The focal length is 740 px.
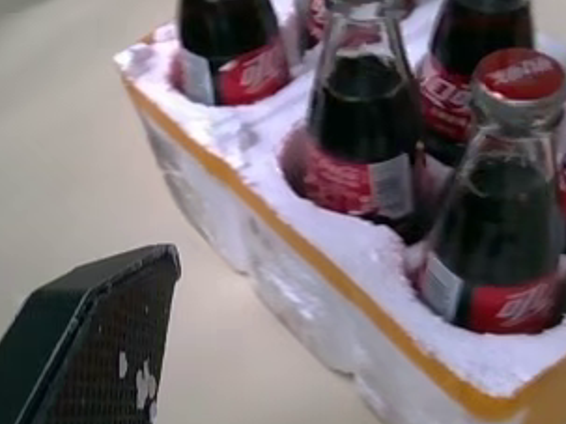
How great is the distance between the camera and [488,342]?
0.793 ft

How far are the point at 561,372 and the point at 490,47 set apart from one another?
139 millimetres

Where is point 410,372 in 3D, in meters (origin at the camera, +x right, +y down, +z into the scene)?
(0.046, 0.058, 0.261)

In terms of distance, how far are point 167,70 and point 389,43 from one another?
13.3cm

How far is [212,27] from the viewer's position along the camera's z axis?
322mm

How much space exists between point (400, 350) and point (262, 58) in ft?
0.494

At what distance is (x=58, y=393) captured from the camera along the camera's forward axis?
6.6 centimetres

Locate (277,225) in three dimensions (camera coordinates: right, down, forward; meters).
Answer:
(-0.002, 0.005, 0.292)

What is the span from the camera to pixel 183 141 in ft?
1.097

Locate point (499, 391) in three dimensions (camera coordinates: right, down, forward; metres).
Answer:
(0.069, 0.057, 0.229)

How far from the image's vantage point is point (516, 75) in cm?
21.0

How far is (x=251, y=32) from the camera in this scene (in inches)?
12.93

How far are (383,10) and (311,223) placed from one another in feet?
0.275

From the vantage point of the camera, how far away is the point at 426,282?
258mm

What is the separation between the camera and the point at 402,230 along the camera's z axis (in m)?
0.300

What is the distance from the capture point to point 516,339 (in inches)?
9.55
